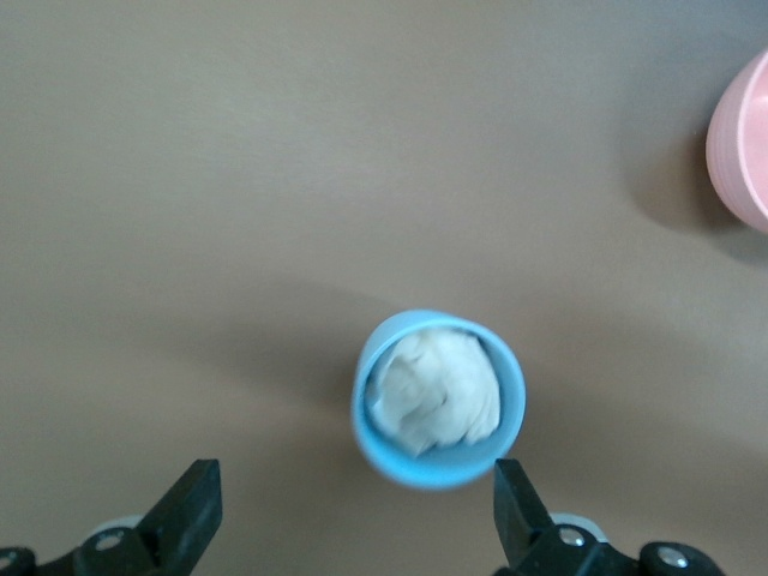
The pink bowl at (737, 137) lies to the gripper's right.
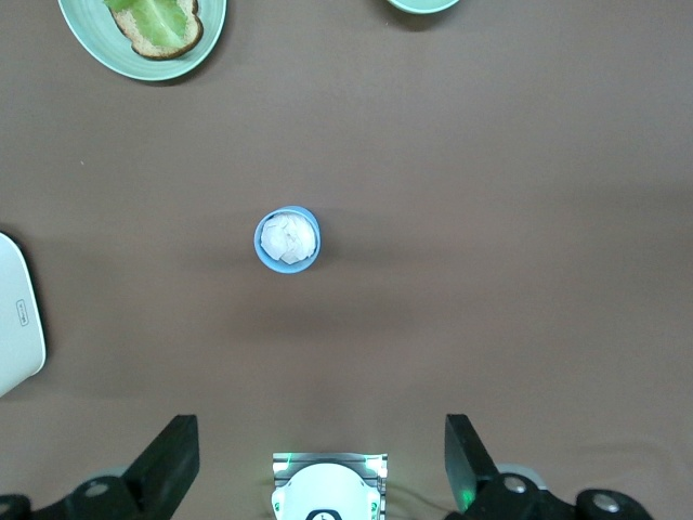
The paper-filled cup at (287, 235) lies to the gripper's left.
